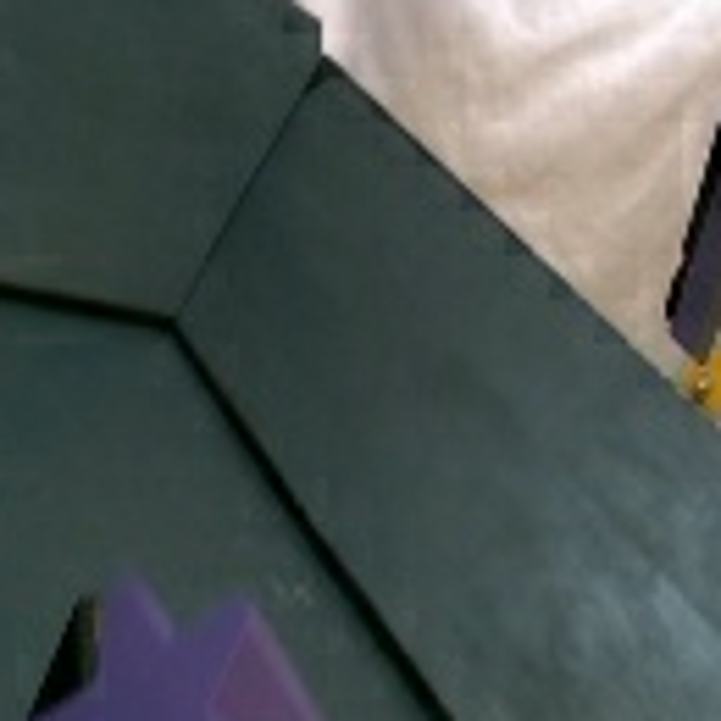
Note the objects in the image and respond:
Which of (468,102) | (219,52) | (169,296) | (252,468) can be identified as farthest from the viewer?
(468,102)

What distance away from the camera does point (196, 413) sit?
1.673ft

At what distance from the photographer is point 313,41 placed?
2.186 ft

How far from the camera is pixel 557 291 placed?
21.09 inches

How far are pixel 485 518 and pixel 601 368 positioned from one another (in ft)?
0.340

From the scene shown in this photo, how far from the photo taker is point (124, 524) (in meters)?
0.401

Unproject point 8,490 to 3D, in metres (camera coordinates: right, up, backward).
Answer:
(-0.143, -0.039, -0.373)

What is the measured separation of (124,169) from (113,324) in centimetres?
7.0

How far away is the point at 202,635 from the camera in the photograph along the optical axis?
0.161 metres

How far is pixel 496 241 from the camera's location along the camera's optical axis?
0.559 meters

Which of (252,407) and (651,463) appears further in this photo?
(252,407)

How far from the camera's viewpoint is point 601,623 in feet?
1.404

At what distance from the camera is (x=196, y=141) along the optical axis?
57.4 cm

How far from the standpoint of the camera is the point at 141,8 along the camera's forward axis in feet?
1.779

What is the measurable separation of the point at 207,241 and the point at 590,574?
29.3 cm

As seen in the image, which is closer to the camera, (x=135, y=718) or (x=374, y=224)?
(x=135, y=718)

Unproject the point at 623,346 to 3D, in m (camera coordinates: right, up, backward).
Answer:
(0.158, 0.006, -0.512)

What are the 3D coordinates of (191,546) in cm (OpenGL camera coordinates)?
(-7.7, -6.4, -41.6)

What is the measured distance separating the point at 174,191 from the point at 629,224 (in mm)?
315

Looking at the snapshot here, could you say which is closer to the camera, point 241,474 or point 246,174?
point 241,474

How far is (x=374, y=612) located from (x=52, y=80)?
282 mm

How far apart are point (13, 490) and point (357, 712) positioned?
0.162 meters

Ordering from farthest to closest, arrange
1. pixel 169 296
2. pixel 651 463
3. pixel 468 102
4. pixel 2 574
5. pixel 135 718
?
pixel 468 102 > pixel 169 296 > pixel 651 463 > pixel 2 574 > pixel 135 718
